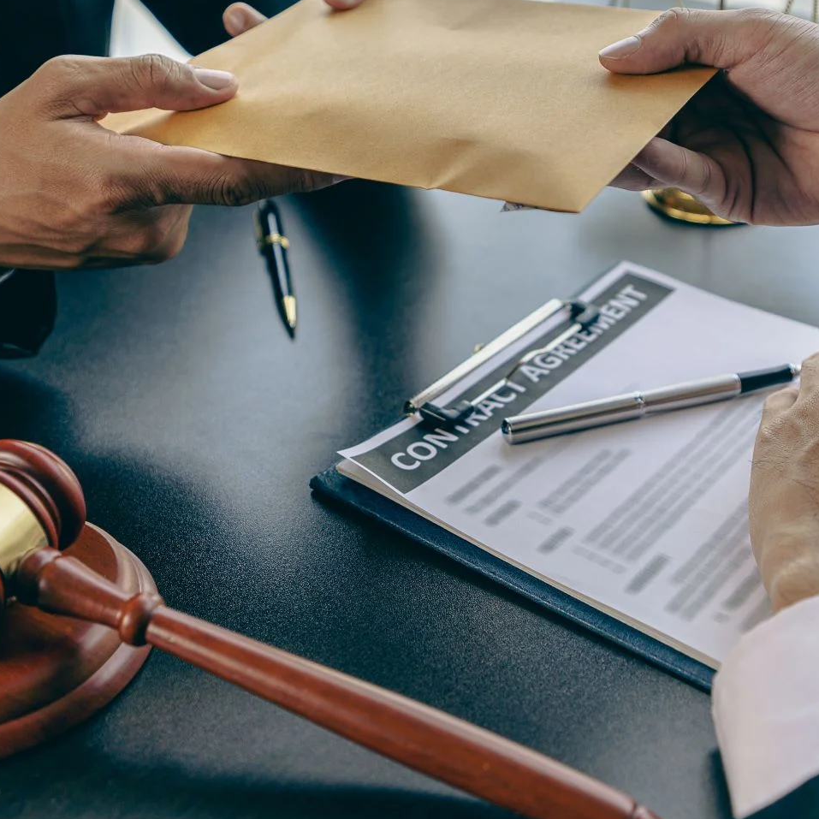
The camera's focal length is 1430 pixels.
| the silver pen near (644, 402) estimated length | 136mm |
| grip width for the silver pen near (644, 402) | 11mm |
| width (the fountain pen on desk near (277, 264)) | 11mm |
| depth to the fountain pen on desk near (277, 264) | 787mm |
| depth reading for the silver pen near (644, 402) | 653mm |
